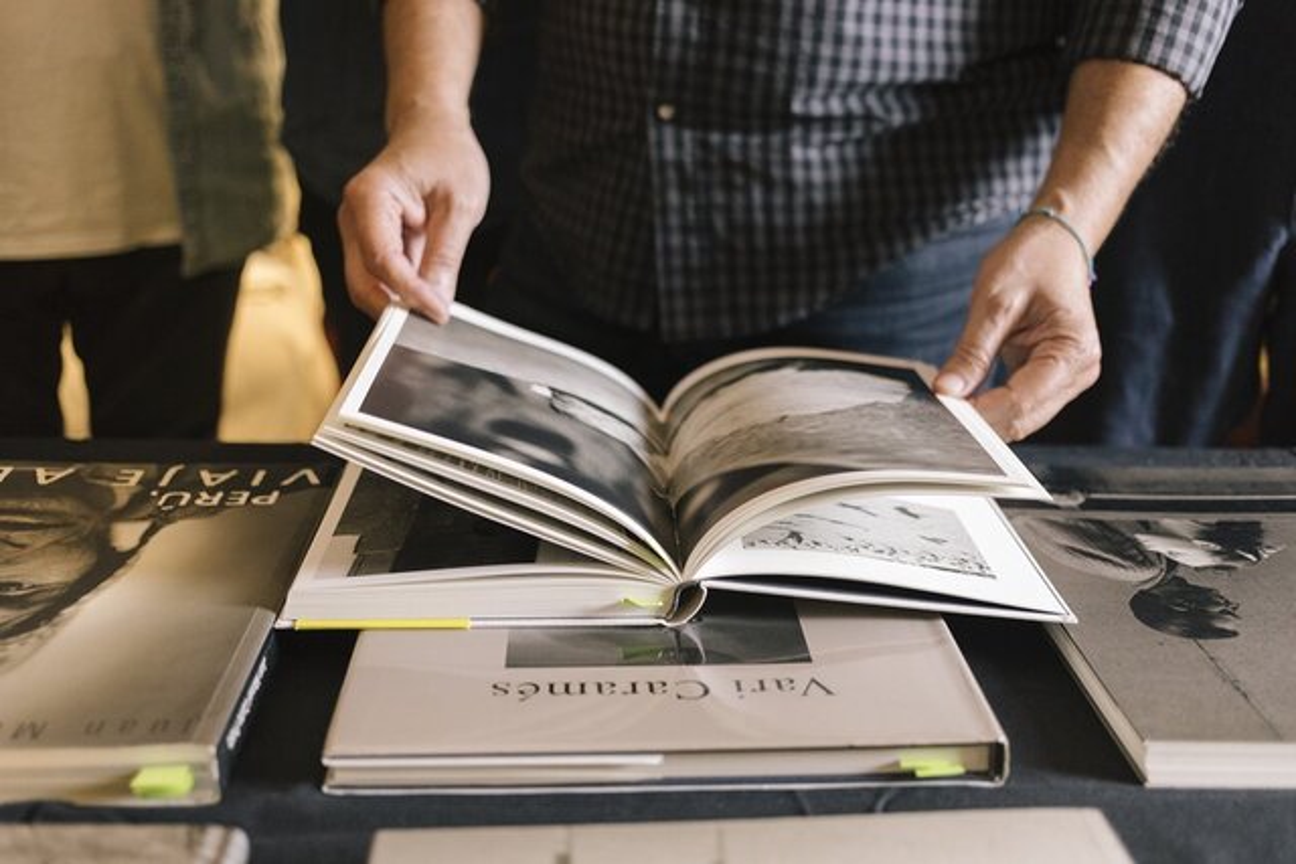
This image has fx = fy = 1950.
Q1. which one closer to camera, the printed photograph at 817,423 or the hardcover book cover at 665,705? Answer in JSON.
A1. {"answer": "hardcover book cover"}

Q2. which one closer to camera, the book page at 892,553 or the leather bracelet at 1068,229? Answer in JSON.
A2. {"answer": "book page"}

Q3. which one closer to camera, pixel 725,322 or pixel 114,203? Answer in JSON.
A3. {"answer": "pixel 725,322"}

Q4. I want to know how far pixel 640,612 is from the camera. [centimeters] Answer in JSON.
A4. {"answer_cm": 106.4}

Q5. Determine the distance from pixel 725,322 to the printed photograph at 817,423. [centimeters] Answer in JSON.
A5. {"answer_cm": 32.6}

Q6. How long would a straight line from the leather bracelet at 1068,229 to the book page at 892,553 be? [centimeters] Answer in JSON.
A6. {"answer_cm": 30.8}

